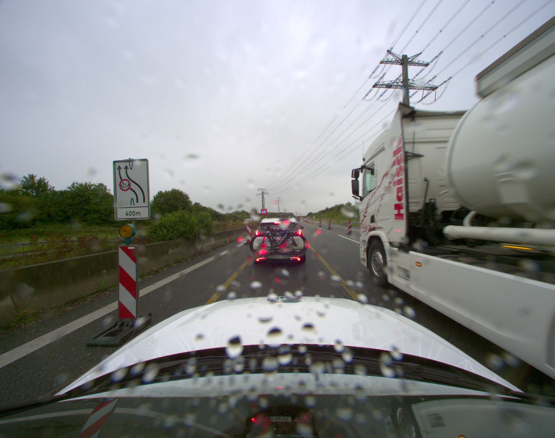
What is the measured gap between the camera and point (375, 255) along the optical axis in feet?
15.7

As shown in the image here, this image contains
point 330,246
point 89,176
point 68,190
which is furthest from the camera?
point 68,190

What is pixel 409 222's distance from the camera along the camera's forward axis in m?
3.42

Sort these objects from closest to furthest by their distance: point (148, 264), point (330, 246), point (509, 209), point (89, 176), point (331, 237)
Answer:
point (509, 209) → point (148, 264) → point (89, 176) → point (330, 246) → point (331, 237)

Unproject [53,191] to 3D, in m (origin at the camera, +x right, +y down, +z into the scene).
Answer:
(-48.26, -5.57, 44.05)

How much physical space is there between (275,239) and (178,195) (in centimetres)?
6771

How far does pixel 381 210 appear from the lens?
14.6 ft

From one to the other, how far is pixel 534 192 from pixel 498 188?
0.24 m

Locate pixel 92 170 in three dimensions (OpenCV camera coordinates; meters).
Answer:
(-6.06, -1.49, 6.67)

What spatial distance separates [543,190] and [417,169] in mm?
1514

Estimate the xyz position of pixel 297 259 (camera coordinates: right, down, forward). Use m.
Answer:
(0.46, 1.18, 5.89)

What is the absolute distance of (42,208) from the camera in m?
43.9

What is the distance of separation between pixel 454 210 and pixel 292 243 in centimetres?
408

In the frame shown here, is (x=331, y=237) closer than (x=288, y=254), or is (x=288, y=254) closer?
(x=288, y=254)

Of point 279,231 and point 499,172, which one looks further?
point 279,231

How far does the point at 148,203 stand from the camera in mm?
7032

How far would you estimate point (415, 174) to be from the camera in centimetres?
325

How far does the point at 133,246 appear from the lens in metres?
2.98

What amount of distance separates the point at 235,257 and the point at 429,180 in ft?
22.3

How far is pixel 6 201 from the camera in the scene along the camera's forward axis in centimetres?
3828

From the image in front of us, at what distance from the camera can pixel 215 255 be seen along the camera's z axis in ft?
29.9

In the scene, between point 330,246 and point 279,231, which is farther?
point 330,246

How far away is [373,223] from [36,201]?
209ft
